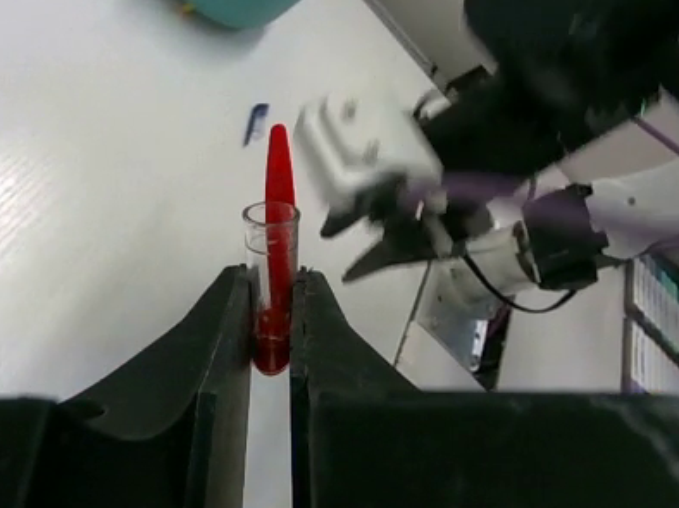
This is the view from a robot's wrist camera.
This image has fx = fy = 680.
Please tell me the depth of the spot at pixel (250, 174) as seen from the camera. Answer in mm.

The camera is 553 millimeters from the spot at pixel (250, 174).

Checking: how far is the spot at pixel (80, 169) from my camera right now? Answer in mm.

Roughly 446 millimeters from the viewpoint.

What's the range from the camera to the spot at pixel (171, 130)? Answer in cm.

50.9 centimeters or so.

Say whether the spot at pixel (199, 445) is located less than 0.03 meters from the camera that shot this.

No.

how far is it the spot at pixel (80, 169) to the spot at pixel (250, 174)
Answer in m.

Straight line: 0.149 meters.

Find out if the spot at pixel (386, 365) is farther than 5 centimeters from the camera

Yes.

